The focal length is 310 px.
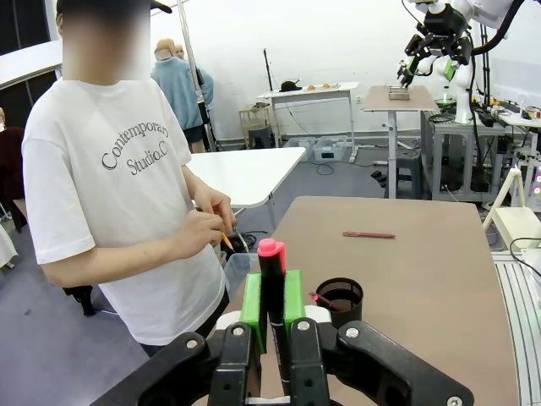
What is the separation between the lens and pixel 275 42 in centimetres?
386.6

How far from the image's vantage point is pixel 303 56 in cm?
386.2

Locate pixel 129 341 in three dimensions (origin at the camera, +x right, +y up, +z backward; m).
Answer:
(-0.921, -0.846, -1.722)

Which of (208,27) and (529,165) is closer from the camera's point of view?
(529,165)

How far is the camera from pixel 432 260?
66.1 centimetres

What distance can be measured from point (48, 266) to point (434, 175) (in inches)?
104.06

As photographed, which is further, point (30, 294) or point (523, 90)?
point (30, 294)

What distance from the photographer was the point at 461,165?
2.448 metres

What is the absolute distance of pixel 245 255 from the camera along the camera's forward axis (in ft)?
6.828

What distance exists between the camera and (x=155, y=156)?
559 mm

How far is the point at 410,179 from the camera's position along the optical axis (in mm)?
2778

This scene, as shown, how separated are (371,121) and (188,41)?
2989 millimetres

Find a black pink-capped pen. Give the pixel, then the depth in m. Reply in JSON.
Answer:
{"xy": [270, 288], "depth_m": 0.147}

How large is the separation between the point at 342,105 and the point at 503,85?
2.439m

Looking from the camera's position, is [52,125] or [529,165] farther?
[529,165]

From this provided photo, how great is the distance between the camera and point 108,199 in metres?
0.472

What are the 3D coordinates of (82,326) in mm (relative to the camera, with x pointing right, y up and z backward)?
(-1407, -863, -1864)

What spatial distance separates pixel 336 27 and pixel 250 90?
62.50 inches
